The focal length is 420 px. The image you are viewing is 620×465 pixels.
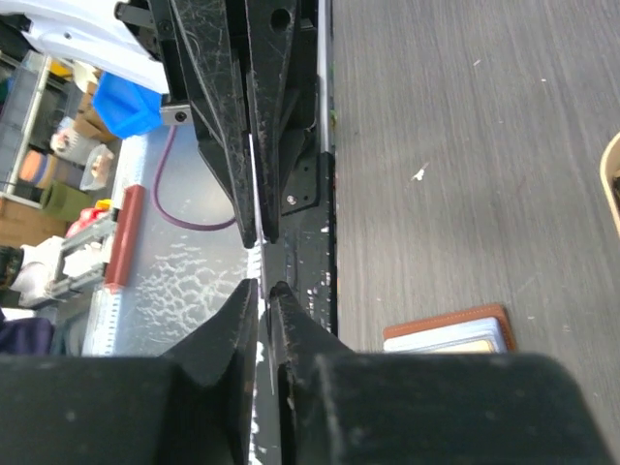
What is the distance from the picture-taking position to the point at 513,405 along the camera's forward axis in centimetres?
3.3

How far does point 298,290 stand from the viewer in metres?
0.478

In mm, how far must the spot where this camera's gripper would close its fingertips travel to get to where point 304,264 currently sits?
336

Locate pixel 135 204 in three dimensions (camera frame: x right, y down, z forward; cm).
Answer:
(-33.5, -5.3, 77.3)

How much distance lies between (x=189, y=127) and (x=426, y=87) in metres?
0.463

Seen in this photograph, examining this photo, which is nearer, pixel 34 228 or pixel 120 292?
pixel 120 292

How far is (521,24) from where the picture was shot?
0.407 metres

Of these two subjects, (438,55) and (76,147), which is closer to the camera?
(438,55)

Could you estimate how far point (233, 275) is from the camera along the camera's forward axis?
55.1 cm

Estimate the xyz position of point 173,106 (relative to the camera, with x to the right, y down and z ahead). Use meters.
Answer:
(-0.066, -0.061, 0.197)

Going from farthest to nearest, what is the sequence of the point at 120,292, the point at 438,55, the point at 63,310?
the point at 63,310, the point at 120,292, the point at 438,55

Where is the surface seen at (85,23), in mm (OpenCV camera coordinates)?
(-194, -181, 344)

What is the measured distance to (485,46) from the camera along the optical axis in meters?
0.424

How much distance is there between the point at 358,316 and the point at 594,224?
0.206 meters

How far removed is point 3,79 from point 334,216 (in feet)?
13.322

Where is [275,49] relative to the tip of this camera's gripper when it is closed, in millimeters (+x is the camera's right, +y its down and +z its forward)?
(5, -85, 1)

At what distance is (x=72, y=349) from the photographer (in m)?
0.821

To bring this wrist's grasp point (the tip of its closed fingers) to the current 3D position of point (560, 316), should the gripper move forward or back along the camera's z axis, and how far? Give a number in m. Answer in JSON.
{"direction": "forward", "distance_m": 0.168}

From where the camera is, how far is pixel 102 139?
330.3cm

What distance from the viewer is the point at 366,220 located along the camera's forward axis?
450 mm

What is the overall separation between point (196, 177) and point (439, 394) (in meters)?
0.699

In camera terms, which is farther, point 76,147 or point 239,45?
point 76,147

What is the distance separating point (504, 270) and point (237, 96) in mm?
281

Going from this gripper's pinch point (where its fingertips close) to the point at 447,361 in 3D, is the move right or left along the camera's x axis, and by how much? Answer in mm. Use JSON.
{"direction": "right", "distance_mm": 29}

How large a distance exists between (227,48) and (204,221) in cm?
50.8

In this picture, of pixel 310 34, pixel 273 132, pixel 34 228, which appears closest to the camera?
pixel 273 132

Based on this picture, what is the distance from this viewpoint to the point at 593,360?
29.7 centimetres
